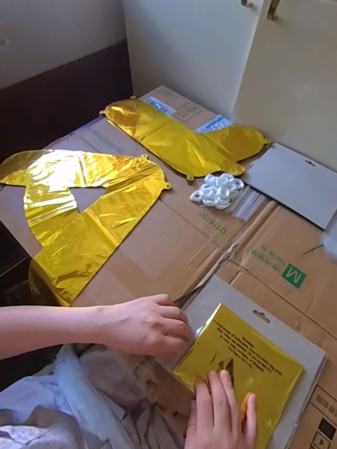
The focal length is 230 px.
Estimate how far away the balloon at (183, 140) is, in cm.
58.6
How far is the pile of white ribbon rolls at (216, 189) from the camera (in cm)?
48.4
